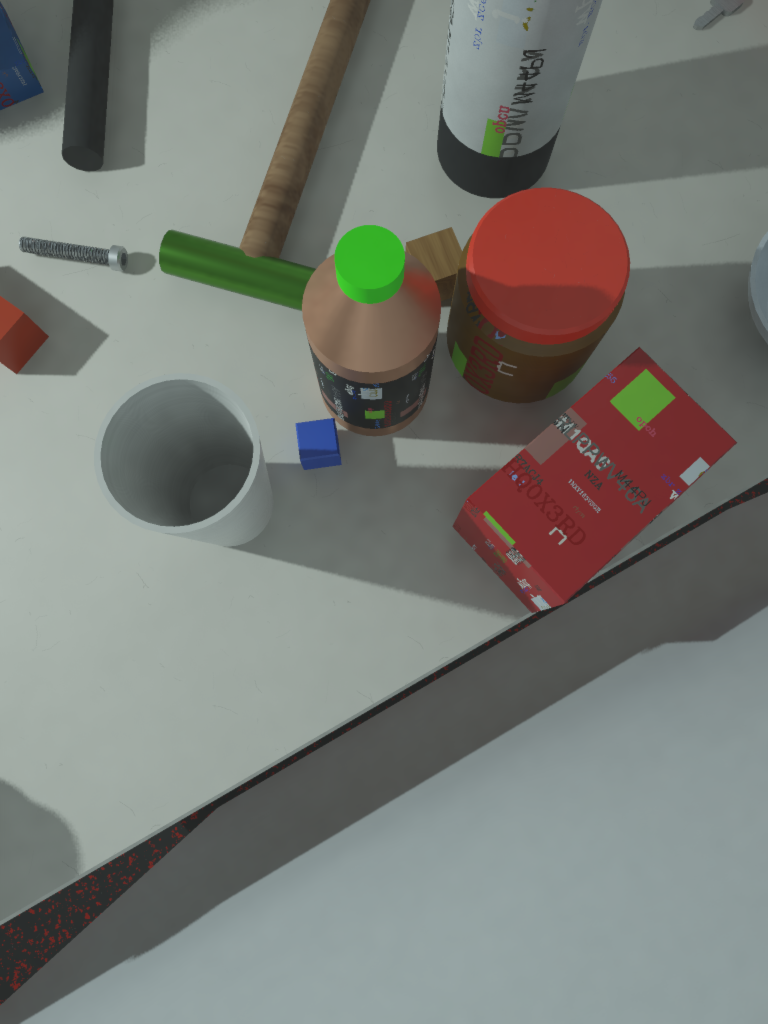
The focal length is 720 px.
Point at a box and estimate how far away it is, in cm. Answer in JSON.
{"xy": [591, 482], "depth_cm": 35.7}
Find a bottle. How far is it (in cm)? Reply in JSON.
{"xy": [372, 331], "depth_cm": 32.9}
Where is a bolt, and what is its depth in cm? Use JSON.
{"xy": [77, 252], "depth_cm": 45.6}
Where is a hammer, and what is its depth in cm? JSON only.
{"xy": [280, 184], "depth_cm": 45.0}
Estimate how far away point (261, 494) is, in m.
0.36
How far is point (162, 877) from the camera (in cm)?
72.7
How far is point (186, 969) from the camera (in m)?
0.34
